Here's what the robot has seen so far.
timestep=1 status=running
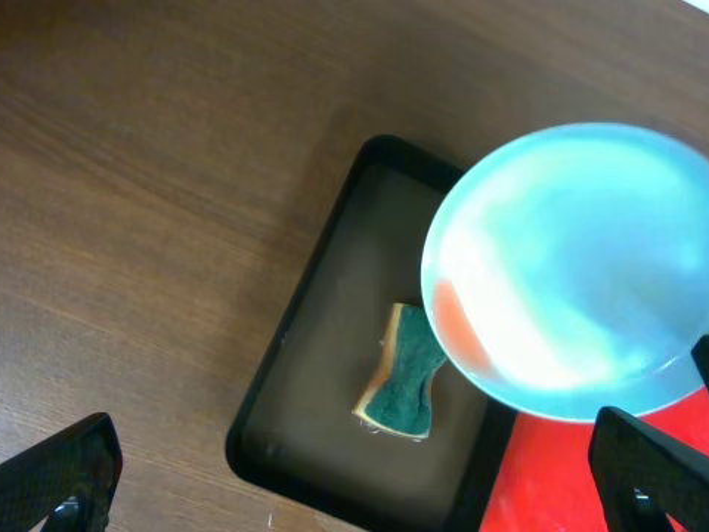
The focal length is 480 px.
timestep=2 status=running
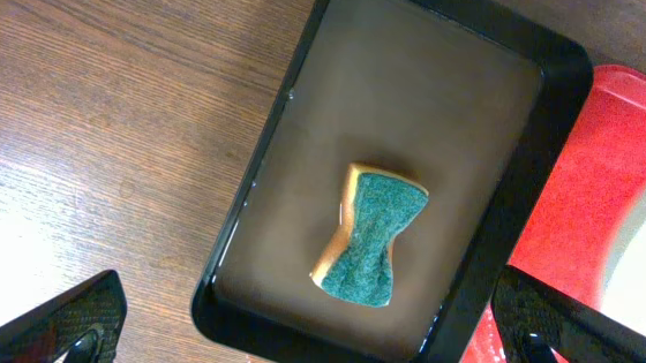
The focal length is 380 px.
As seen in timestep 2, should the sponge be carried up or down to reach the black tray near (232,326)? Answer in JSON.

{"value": "down"}

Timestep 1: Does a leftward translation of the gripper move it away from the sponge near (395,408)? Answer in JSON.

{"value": true}

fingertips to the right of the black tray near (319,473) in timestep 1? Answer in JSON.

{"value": true}

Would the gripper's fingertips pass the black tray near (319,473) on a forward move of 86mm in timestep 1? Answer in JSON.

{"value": false}

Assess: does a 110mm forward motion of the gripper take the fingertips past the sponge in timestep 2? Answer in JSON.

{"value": false}

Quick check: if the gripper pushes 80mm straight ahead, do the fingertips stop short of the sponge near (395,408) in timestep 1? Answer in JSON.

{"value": true}

